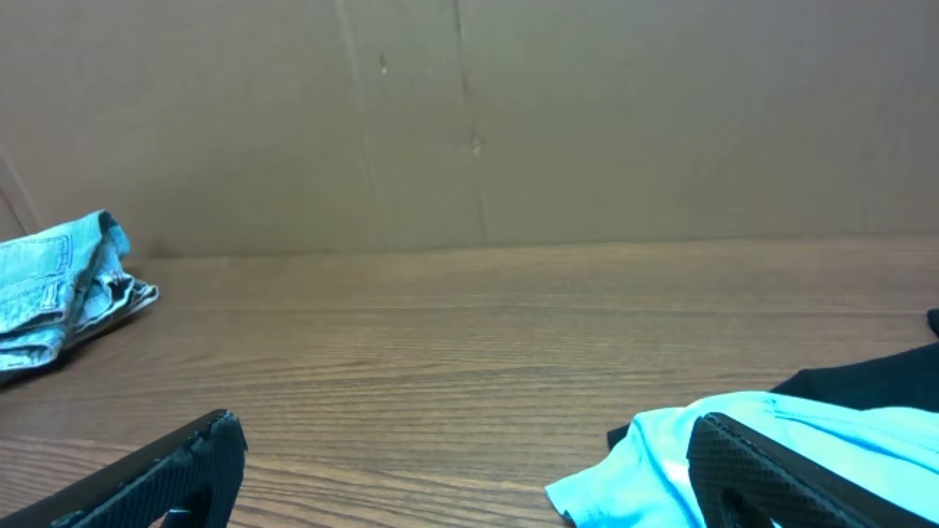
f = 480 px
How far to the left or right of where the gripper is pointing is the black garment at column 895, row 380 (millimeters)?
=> It's 295 mm to the right.
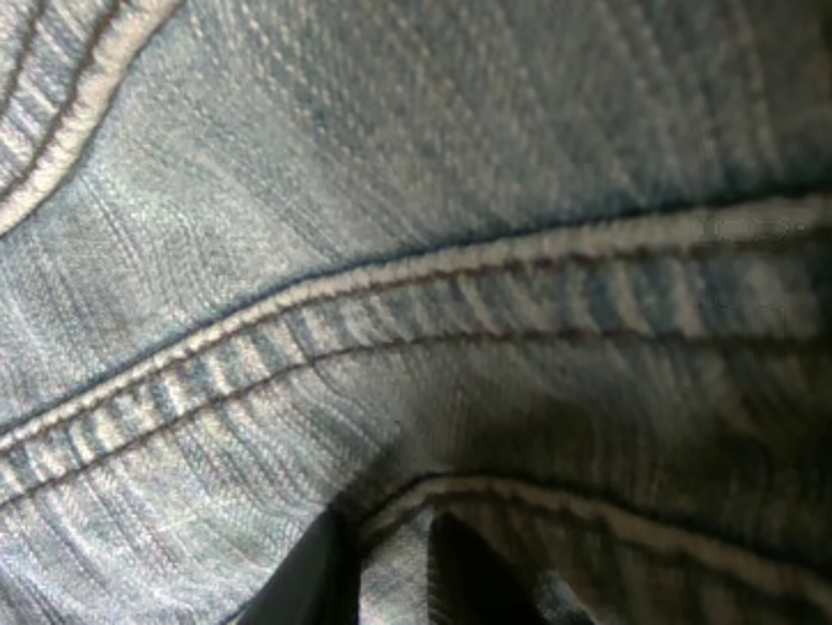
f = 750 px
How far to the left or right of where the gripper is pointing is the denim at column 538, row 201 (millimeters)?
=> It's 16 mm to the right.
